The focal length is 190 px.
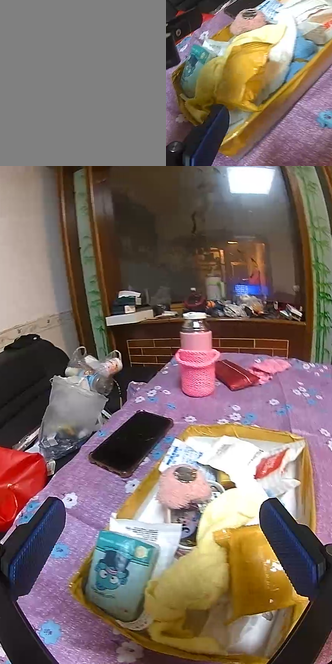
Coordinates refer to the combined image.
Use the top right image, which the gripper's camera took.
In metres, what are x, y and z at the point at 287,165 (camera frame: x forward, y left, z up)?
(0.179, -0.035, -0.084)

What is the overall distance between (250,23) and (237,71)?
0.372ft

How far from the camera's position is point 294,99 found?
0.208m

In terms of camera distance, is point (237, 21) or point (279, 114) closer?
point (279, 114)

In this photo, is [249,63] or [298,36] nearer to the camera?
[249,63]

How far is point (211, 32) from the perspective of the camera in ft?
1.352

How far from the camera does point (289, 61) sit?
0.227m

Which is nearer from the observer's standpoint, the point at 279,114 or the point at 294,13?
the point at 279,114

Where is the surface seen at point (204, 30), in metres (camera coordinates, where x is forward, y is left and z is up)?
(0.432, 0.106, 0.118)

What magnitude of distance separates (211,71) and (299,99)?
0.111 metres

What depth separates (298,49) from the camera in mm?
231

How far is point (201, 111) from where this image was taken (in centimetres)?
22.6

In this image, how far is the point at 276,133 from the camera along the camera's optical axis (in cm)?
20.5

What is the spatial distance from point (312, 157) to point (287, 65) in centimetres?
11.0

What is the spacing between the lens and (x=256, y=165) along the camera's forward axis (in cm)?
19.1

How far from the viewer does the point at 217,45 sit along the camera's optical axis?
0.966 feet
